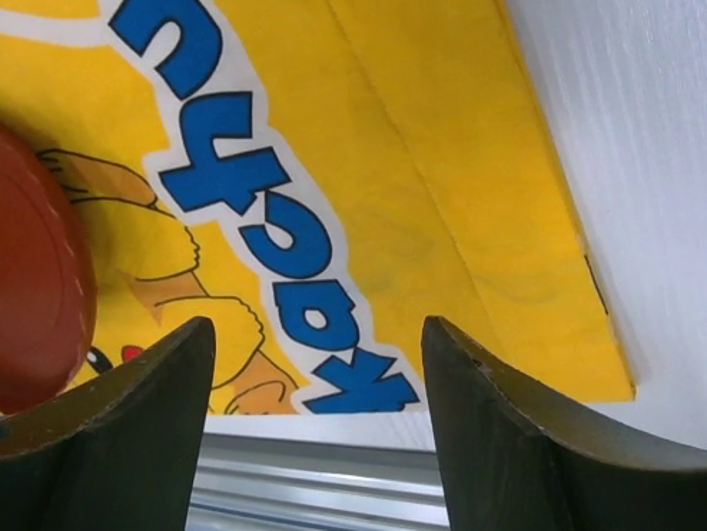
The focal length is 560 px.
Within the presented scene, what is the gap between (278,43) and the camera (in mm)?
192

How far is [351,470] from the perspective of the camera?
1.151ft

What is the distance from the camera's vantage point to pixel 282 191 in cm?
23.1

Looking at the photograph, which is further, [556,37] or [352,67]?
[352,67]

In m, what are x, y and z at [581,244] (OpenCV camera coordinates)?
(0.080, -0.008, 0.200)

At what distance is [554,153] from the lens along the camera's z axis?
0.185 m

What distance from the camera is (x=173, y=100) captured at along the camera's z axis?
22.3 cm

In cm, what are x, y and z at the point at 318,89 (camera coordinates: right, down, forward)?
(-1.3, -6.3, 19.8)

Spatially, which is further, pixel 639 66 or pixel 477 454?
pixel 639 66

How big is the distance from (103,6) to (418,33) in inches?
4.91

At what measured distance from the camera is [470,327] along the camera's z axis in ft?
0.790

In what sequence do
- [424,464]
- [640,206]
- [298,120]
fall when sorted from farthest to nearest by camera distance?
1. [424,464]
2. [298,120]
3. [640,206]

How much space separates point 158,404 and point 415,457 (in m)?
0.247

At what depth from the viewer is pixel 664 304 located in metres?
0.205

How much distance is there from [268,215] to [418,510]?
0.216 metres

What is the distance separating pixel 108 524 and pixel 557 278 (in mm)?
177

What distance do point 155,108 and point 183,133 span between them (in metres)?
0.016

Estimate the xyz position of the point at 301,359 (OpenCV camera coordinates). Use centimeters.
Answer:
(-2.8, 4.9, 29.6)

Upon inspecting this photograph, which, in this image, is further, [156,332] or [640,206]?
[156,332]

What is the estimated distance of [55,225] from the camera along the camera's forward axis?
0.275 metres

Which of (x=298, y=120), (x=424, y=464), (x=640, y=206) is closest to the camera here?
(x=640, y=206)

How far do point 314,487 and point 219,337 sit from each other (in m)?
0.139

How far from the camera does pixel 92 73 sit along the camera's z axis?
23.0cm
